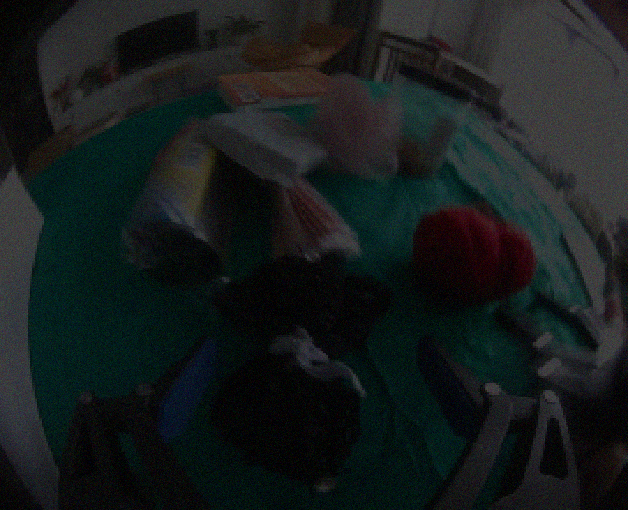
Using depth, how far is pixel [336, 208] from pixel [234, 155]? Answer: 95 millimeters.
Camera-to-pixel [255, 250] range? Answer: 172 millimeters.
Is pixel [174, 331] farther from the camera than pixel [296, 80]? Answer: No.
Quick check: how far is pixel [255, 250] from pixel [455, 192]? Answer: 231 millimeters.
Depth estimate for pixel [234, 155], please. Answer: 134 millimeters.
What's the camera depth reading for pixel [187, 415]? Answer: 72 millimeters.
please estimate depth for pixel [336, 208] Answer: 196 millimeters.
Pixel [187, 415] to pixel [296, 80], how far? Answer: 473 millimeters.
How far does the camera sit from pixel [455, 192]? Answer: 239 millimeters.
